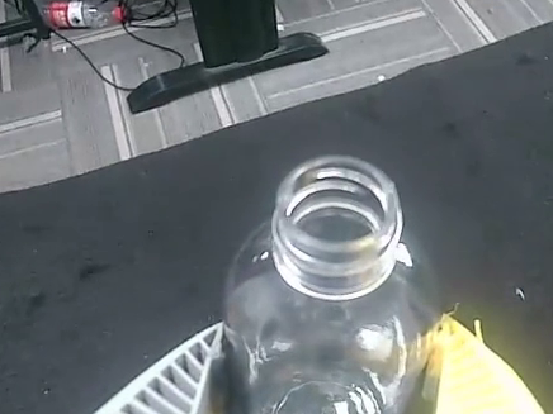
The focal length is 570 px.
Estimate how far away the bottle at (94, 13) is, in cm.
166.6
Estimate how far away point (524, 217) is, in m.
0.28
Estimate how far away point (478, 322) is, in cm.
25.7
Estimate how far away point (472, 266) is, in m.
0.27
